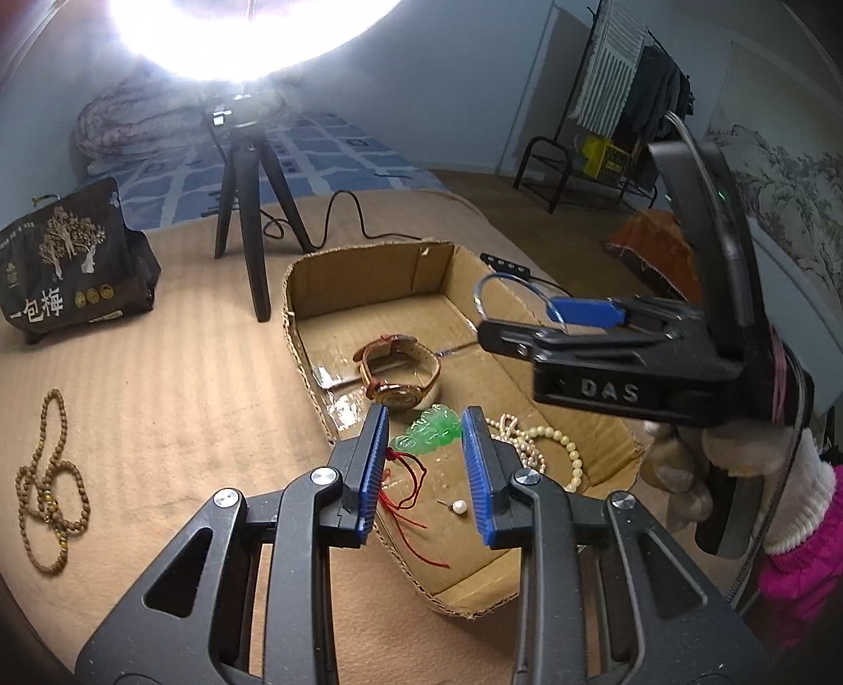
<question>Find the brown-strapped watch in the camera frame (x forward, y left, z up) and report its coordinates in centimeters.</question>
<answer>25.5, 1.7, -2.9</answer>
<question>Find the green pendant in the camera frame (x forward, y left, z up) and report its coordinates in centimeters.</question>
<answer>11.7, -0.3, -3.7</answer>
